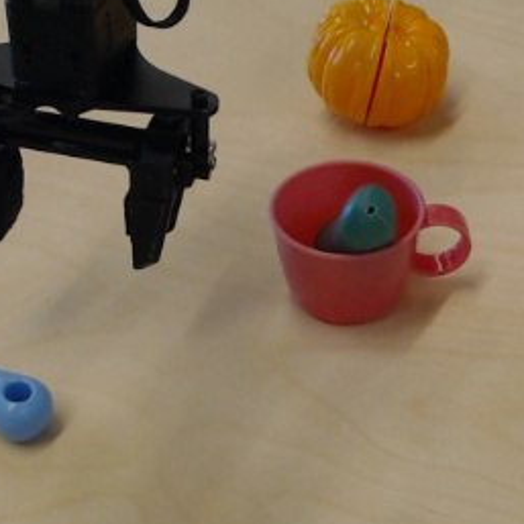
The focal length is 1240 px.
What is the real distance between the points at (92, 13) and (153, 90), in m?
0.037
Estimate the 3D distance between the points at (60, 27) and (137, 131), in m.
0.050
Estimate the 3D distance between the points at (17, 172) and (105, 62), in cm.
7.4
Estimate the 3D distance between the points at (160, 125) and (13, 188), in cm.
7.4
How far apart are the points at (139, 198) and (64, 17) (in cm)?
6.6
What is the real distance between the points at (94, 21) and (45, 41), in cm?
1.8
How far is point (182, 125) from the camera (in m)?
0.417
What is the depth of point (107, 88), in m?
0.410
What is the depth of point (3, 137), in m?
0.429
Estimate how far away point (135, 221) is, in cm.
43.1
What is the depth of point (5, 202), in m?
0.453
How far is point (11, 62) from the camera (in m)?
0.417
